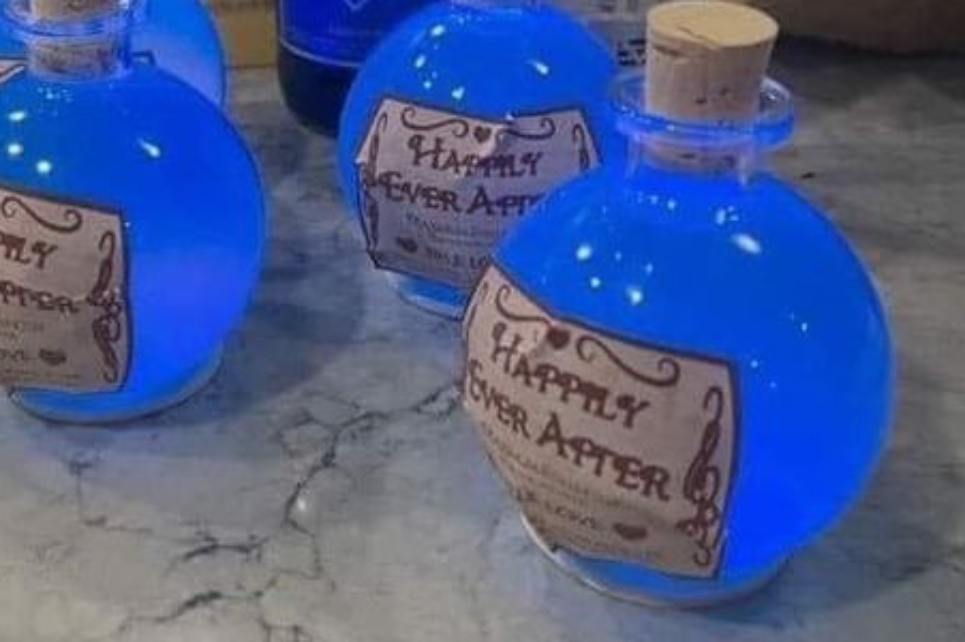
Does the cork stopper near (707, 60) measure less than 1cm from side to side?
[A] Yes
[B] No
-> [B] No
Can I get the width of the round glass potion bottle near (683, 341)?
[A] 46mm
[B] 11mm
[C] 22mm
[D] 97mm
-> [D] 97mm
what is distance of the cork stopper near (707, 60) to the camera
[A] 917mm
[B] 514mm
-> [B] 514mm
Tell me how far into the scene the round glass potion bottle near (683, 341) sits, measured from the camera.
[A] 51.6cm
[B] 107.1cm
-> [A] 51.6cm
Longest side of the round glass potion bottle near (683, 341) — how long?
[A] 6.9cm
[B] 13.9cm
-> [B] 13.9cm
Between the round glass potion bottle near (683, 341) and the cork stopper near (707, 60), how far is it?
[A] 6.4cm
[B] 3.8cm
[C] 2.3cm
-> [A] 6.4cm
